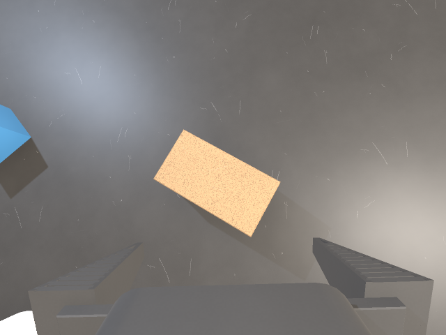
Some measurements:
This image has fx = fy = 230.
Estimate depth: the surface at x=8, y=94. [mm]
332
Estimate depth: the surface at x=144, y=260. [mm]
277
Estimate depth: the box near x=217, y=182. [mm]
230
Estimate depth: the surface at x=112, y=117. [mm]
312
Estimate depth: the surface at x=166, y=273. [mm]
272
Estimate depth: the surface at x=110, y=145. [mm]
306
